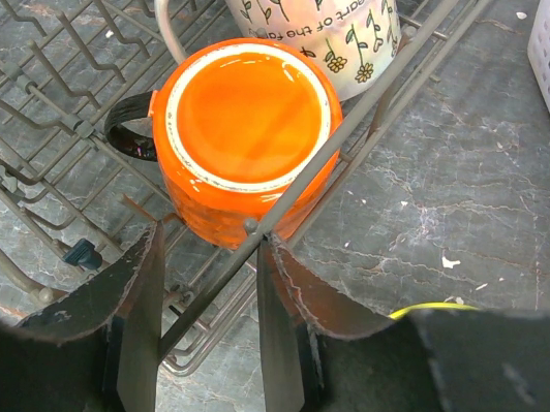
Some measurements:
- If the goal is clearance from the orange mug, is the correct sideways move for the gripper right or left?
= left
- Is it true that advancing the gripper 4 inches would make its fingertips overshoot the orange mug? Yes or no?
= yes
